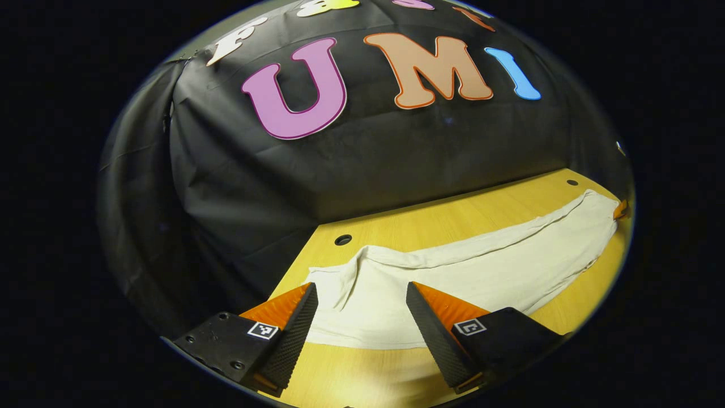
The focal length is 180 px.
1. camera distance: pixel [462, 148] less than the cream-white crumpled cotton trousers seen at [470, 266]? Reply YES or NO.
NO
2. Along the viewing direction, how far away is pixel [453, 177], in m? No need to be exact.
Its depth is about 0.47m.
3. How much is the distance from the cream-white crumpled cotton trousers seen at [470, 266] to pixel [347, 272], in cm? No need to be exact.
The distance is about 23cm.
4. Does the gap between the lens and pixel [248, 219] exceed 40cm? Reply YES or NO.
YES
